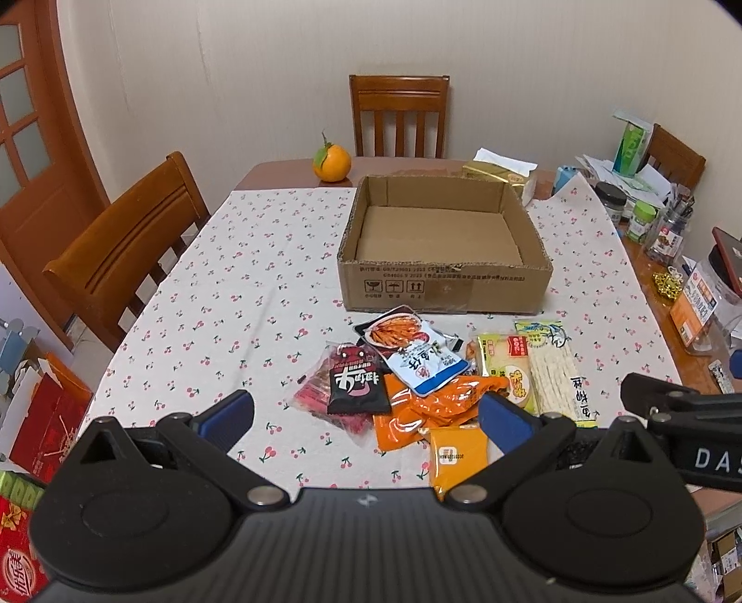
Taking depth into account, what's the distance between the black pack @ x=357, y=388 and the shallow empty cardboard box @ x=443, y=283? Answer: My estimate is 15.6 cm.
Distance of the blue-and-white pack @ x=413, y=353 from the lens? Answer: I'd estimate 34.1 cm.
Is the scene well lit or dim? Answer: The scene is well lit, with bright, fairly even light over the table.
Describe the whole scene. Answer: A black gripper is in front of a table covered with a white cloth with a small red print. An open, empty-looking cardboard box stands on the table with a group of colorful food packets in front of it, and an orange fruit sits further back. Wooden chairs stand around the table, and jars and other items are crowded along the right side.
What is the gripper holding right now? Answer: Nothing, its jaws are open
